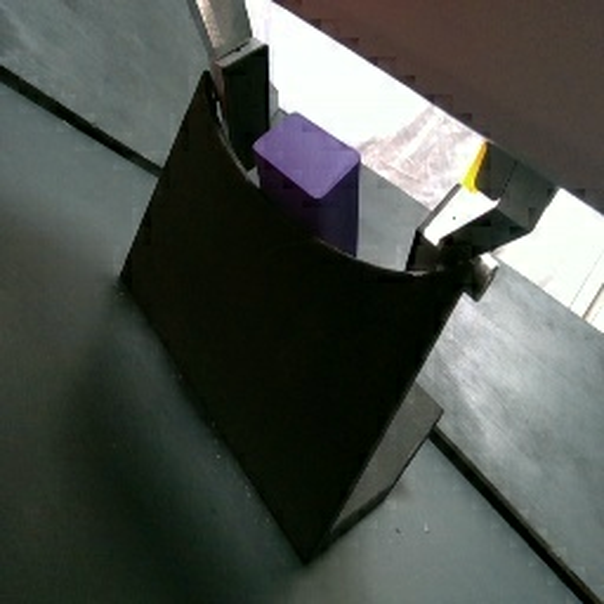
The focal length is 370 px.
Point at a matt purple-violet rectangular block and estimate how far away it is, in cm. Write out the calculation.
Location: (303, 168)
Endpoints: (256, 142), (357, 206)
Size in the image = √((357 - 256)² + (206 - 142)²) = 120 px
Actual size ≈ 5.1 cm
Distance from the camera = focal length · actual size / size in the image = 370 · 5.1 / 120 = 15.7 cm
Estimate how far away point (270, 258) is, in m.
0.120
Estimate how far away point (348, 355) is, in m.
0.104
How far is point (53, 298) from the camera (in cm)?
11.8
